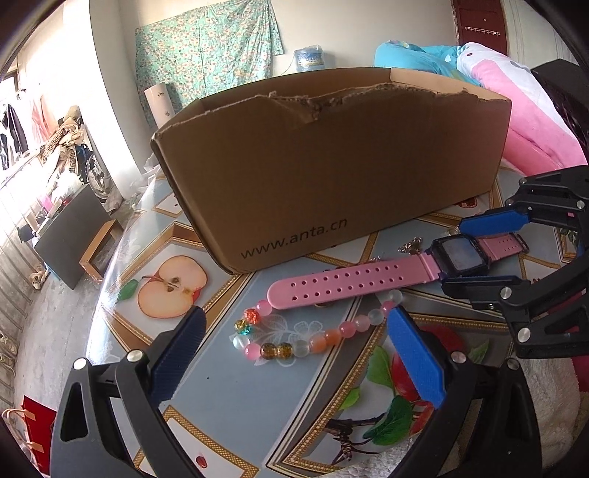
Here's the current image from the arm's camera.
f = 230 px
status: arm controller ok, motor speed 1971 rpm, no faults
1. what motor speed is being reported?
1971 rpm
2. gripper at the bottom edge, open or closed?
It's open.
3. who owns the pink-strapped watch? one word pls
Unknown
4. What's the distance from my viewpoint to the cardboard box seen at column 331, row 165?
12.2 centimeters
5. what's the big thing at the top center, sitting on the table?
It's a brown cardboard box.
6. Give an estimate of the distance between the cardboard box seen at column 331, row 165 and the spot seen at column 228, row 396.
14.6 centimeters
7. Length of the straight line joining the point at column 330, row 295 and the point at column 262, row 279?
5.5 centimeters
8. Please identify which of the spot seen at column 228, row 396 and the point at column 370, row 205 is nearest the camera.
The spot seen at column 228, row 396
